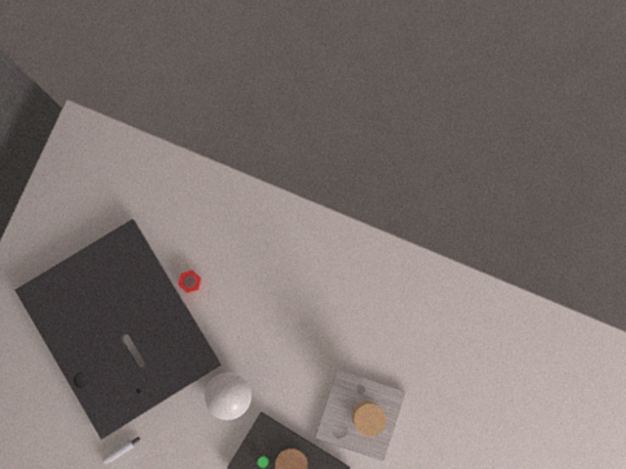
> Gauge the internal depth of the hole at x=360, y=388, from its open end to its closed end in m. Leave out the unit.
0.009
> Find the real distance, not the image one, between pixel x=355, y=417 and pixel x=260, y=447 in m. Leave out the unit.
0.135
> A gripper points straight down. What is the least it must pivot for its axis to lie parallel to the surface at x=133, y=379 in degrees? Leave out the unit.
90
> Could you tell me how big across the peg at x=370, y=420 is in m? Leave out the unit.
0.037
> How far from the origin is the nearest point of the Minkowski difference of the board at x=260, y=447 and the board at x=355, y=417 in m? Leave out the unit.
0.007
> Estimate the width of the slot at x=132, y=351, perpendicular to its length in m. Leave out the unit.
0.011
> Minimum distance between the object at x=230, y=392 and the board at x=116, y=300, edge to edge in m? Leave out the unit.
0.011
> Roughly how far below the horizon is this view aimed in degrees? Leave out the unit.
83
